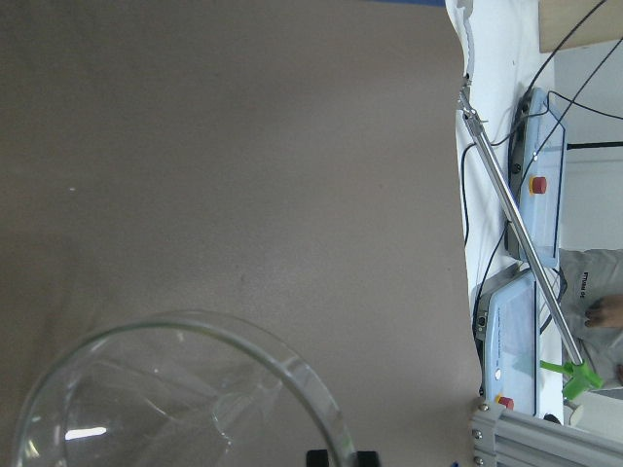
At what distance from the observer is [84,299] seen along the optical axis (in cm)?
19.8

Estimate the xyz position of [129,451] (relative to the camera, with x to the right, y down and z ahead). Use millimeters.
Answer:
(-98, 96, 207)

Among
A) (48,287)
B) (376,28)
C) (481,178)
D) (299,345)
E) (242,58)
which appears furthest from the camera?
(481,178)

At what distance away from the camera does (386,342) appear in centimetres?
40.8

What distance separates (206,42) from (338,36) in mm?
116

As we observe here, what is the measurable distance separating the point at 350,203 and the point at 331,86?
0.282ft

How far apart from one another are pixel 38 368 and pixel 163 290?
0.196ft

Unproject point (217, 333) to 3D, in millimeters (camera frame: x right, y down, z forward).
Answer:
(-63, 46, 221)

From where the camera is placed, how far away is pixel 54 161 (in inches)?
7.60

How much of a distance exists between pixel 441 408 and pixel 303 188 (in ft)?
1.053

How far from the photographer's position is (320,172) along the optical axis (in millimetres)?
331

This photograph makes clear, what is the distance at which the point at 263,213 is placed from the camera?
0.288 m

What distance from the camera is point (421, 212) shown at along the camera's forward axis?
0.439 metres

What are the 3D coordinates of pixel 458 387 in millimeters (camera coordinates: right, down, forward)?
(121, 177, 548)

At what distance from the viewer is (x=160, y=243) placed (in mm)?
229

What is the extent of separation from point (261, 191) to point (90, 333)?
0.409ft

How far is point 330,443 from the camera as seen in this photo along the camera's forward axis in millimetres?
166

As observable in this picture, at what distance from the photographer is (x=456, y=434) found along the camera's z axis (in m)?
0.551

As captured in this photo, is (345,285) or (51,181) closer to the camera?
(51,181)

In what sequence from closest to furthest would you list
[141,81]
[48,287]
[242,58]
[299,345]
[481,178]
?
[48,287] < [141,81] < [242,58] < [299,345] < [481,178]

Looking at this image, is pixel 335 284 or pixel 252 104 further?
pixel 335 284

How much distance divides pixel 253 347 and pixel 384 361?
214mm

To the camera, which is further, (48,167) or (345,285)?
(345,285)
